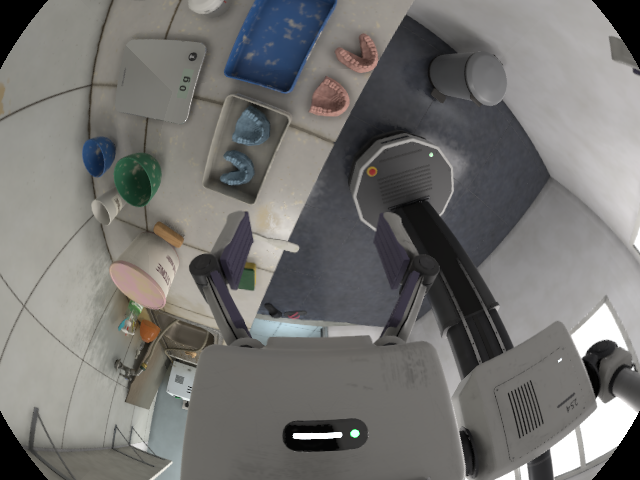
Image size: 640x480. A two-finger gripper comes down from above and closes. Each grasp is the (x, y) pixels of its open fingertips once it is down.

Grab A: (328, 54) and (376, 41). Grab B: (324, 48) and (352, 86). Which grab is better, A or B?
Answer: A

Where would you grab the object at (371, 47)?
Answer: [[346, 72], [372, 35]]

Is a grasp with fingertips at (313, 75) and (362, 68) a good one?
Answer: No

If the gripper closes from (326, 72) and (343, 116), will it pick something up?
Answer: Yes

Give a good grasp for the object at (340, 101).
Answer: [[307, 96], [352, 105]]

